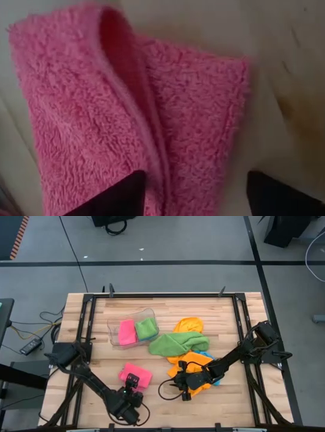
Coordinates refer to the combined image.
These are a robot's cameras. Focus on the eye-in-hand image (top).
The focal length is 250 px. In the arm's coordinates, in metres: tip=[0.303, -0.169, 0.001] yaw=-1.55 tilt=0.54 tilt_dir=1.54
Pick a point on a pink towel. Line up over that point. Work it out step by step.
Pink towel: at (139, 116)
Going straight down, the gripper lands at: (202, 186)
Error right in the picture ≈ -0.024 m
Error up in the picture ≈ 0.030 m
Picture right, in the arm's axes = (cos(yaw), sin(yaw)) = (cos(-1.55), sin(-1.55)) = (0.021, -1.000)
Picture up, in the arm's axes = (-sin(yaw), cos(yaw)) = (1.000, 0.021)
Move = error right × picture right + error up × picture up = -0.024 × (0.021, -1.000) + 0.030 × (1.000, 0.021) = (0.029, 0.025) m
New position = tip + move = (0.303, -0.169) + (0.029, 0.025) = (0.332, -0.144) m
Distance to move = √(0.029² + 0.025²) = 0.038 m
Lined up to begin with (within 0.02 m)? 0.038 ≥ 0.02, so no
